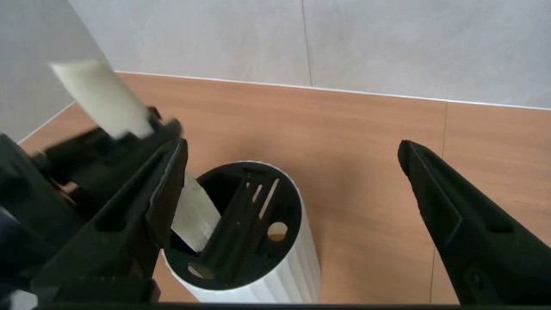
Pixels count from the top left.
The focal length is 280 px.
From the camera, how far is pixel (x=250, y=18), in meters? A rough figure will do. Leave out the unit. Answer: 0.66
Would you say pixel (x=204, y=116) is behind pixel (x=217, y=151), depth-wise, from the camera's view? True or false? Answer: true
Is the camera more than 0.1 m away from pixel (x=284, y=257)? True or false? Answer: true
